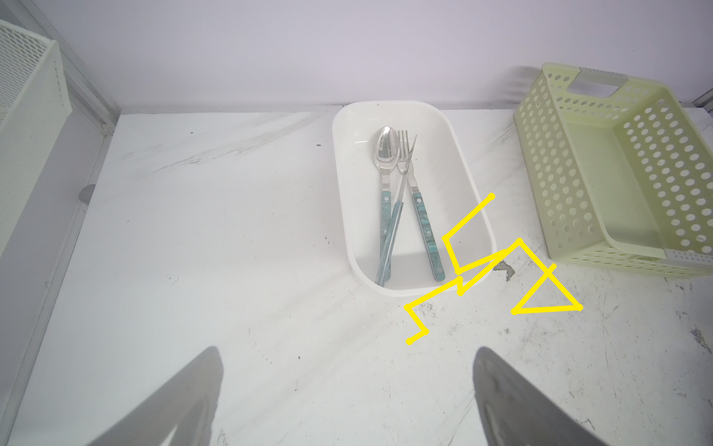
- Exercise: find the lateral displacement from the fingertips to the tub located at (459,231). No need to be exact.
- Right by 15 centimeters
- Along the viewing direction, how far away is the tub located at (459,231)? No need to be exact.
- Approximately 33 centimeters
